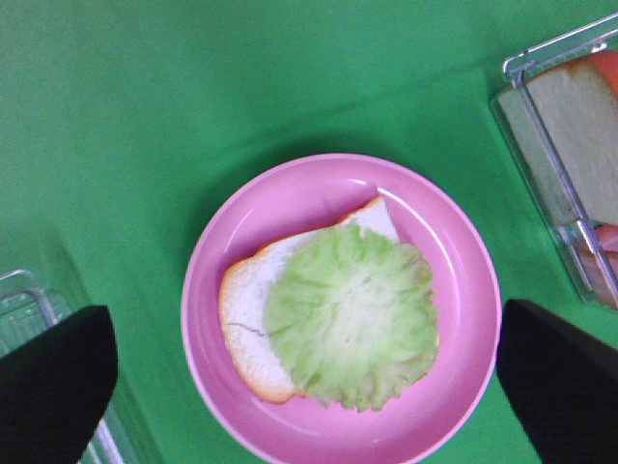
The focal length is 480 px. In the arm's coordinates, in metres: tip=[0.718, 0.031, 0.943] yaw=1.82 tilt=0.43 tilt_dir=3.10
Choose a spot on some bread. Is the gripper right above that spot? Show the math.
Bread: at (247, 280)
Spot straight below the gripper: (262, 274)
Offset right in the picture ≈ -0.009 m
Offset up in the picture ≈ -0.004 m
Picture right, in the arm's axes = (cos(yaw), sin(yaw)) = (cos(1.82), sin(1.82)) = (-0.247, 0.969)
Picture up, in the arm's axes = (-sin(yaw), cos(yaw)) = (-0.969, -0.247)
Move = offset right × picture right + offset up × picture up = -0.009 × (-0.247, 0.969) + (-0.004) × (-0.969, -0.247) = (0.006, -0.008) m
New position = tip + move = (0.718, 0.031) + (0.006, -0.008) = (0.724, 0.023) m
Distance to move = √(0.006² + (-0.008)²) = 0.010 m
Lined up (within 0.02 m)? 0.010 < 0.02, so yes
